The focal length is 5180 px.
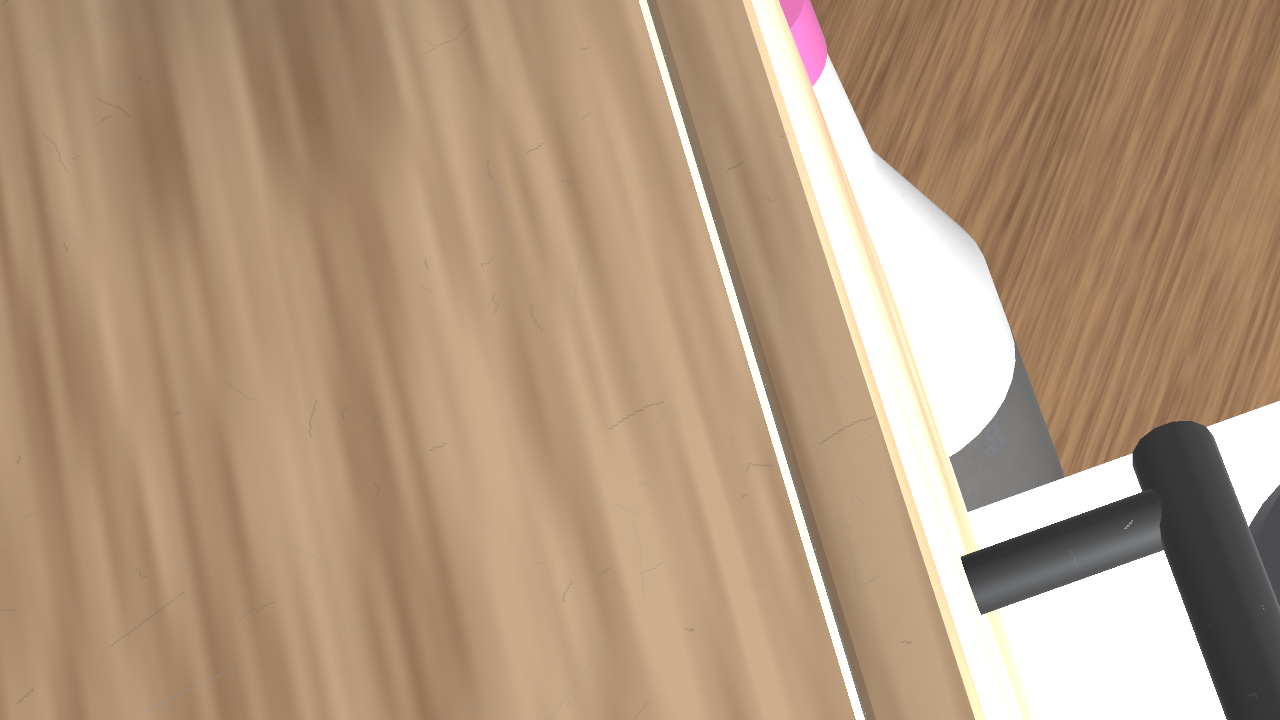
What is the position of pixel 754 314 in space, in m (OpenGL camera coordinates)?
(0.013, 0.005, -0.592)

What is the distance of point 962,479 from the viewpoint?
3.622 feet

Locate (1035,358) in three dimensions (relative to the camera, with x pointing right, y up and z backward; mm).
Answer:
(97, 0, -1266)

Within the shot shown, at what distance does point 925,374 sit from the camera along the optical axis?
1.081 m

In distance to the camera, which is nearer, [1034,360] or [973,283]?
[973,283]

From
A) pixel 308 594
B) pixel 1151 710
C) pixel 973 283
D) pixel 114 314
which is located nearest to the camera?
pixel 308 594

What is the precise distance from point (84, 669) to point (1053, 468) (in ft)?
1.927

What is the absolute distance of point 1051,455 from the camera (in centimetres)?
113.4

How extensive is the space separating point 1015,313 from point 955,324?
19.6cm

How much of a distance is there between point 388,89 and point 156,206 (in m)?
0.031

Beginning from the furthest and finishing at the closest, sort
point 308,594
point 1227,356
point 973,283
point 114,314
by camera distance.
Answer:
point 1227,356, point 973,283, point 114,314, point 308,594

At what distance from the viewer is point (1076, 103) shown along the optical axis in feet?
4.324

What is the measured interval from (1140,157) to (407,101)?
0.704m

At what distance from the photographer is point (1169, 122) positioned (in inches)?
51.34

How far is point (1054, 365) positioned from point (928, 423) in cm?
53.4

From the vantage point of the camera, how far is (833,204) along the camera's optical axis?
2.164 ft

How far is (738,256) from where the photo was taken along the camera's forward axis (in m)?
0.599

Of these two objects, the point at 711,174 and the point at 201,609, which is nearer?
the point at 201,609

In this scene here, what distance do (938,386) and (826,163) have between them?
0.394 metres

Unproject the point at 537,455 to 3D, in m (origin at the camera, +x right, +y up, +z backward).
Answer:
(-0.011, -0.010, -0.568)

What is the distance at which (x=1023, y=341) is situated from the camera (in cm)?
127.0

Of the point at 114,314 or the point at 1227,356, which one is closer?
the point at 114,314

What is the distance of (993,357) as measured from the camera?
43.16 inches
